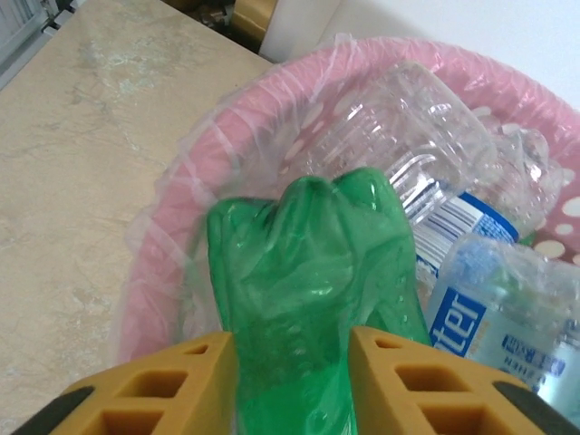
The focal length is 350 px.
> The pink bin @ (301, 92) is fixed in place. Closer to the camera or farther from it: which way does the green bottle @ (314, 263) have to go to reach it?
farther
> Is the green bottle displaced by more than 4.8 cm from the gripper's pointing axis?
no
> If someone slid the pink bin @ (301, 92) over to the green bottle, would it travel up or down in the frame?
down
